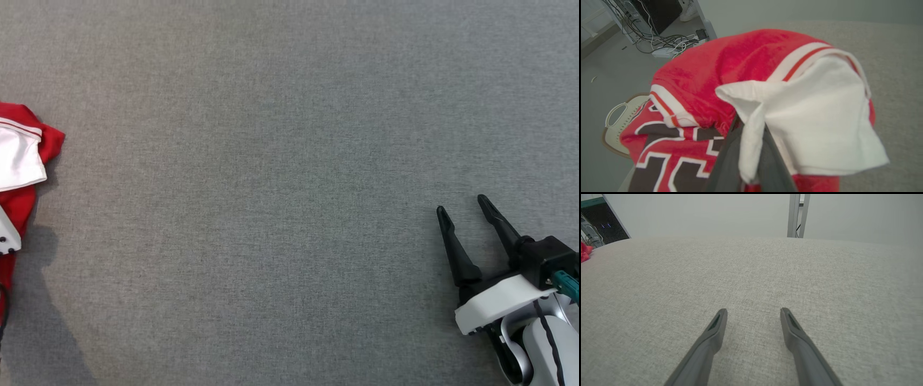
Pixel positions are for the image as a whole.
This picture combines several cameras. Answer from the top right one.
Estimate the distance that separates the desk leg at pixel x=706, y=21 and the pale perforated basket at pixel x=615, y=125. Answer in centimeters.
56.7 centimeters
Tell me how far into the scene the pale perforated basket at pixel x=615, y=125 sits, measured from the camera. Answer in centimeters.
48.4 centimeters
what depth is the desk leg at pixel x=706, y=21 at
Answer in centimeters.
60.1 centimeters
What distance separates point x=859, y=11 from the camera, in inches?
14.7 inches
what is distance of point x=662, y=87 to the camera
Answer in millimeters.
114 millimeters
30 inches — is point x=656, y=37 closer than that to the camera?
Nope
